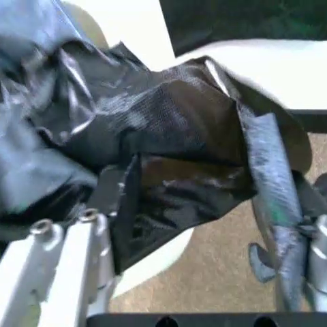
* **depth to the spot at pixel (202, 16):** 16.4 inches
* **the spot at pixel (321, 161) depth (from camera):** 18.6 inches
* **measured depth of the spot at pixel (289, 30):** 14.5 inches
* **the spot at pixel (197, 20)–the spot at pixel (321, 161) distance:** 13.9 inches
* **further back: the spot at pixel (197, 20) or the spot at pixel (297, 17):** The spot at pixel (197, 20)
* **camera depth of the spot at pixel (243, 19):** 15.4 inches
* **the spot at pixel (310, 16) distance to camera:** 13.4 inches
